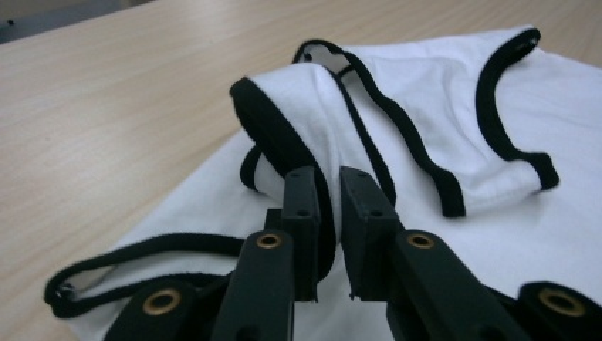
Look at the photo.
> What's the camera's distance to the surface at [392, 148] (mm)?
Its depth is about 175 mm.
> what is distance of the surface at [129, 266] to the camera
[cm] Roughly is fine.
I'd estimate 12 cm.
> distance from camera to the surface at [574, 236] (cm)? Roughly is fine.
14 cm from the camera.
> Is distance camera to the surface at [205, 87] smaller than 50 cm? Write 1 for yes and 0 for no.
1
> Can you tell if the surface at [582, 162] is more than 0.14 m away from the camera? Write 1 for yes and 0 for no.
1
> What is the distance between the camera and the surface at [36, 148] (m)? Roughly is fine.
0.17 m.
